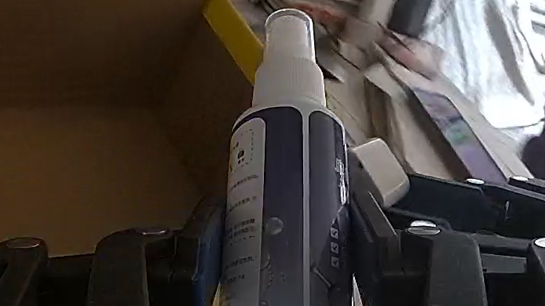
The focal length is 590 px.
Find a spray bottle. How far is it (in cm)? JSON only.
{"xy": [286, 304], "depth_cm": 10.4}
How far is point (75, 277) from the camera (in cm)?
8.8
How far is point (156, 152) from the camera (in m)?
0.423
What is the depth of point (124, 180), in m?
0.386
